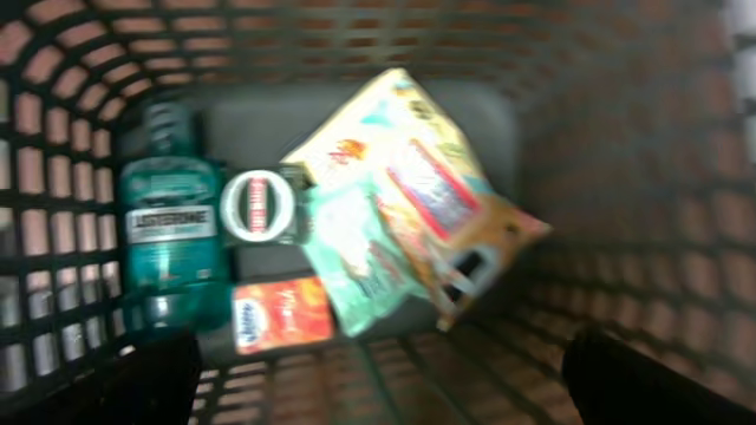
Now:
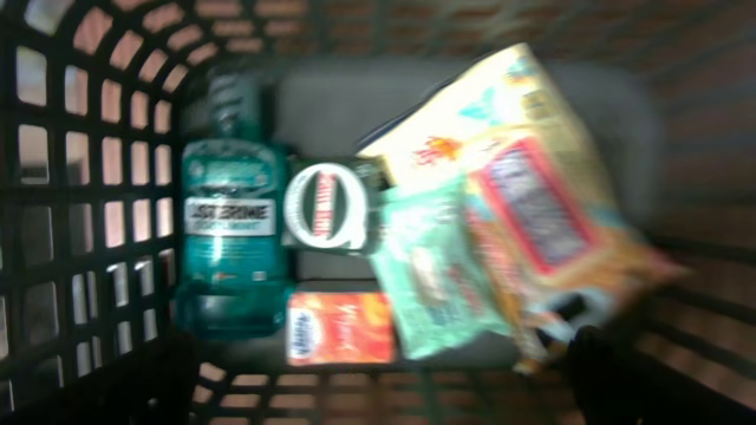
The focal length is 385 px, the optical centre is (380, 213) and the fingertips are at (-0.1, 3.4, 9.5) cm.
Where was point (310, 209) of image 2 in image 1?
[245, 209]
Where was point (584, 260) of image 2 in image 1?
[470, 223]
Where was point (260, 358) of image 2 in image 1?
[210, 357]
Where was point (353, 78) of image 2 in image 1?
[272, 101]
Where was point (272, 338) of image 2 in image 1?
[220, 331]
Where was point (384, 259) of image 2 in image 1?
[314, 247]
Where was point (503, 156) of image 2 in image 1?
[399, 151]
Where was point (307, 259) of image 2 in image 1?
[246, 258]
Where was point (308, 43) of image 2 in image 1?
[231, 73]
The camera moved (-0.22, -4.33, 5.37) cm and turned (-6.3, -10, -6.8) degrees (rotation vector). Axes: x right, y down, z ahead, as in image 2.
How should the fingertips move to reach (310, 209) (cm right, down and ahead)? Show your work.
In image 1: (245, 209)
Lens distortion: small
Corrected for the turn = (245, 209) rotated by (6.3, 10, 6.8) degrees = (320, 156)
Shift in y = 156 - 209 = -53 px
Pixels from centre = 156 - 213 = -57 px
Depth = (focal length * move down - pixels from centre * move ahead) / shift = (385 * (-4.33) - (-57) * 5.37) / (-53) = (-1667.05 - (-306.09)) / (-53) = -1360.96 / (-53) = 25.7 cm
Right of the camera = (x - centre x) * depth / focal length = (310 - 380) * 25.7 / 385 = -4.7 cm
Down from the camera = (y - centre y) * depth / focal length = (209 - 213) * 25.7 / 385 = -0.3 cm
Offset = (right, down, depth) - fingertips = (-4.7, -0.3, 25.7) - (-0.1, 3.4, 9.5) = (-4.6, -3.7, 16.2) cm
Between the fingers? no
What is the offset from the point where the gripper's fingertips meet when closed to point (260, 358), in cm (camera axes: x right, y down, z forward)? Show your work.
In image 1: (210, 357)
Lens distortion: small
Corrected for the turn = (210, 357) rotated by (6.3, 10, 6.8) degrees = (277, 288)
Shift in y = 288 - 358 = -70 px
Pixels from centre = 288 - 213 = 75 px
Depth = (focal length * move down - pixels from centre * move ahead) / shift = (385 * (-4.33) - 75 * 5.37) / (-70) = (-1667.05 - 402.75) / (-70) = -2069.8 / (-70) = 29.6 cm
Right of the camera = (x - centre x) * depth / focal length = (260 - 380) * 29.6 / 385 = -9.2 cm
Down from the camera = (y - centre y) * depth / focal length = (358 - 213) * 29.6 / 385 = 11.1 cm
Offset = (right, down, depth) - fingertips = (-9.2, 11.1, 29.6) - (-0.1, 3.4, 9.5) = (-9.1, 7.7, 20.1) cm
Between the fingers? no
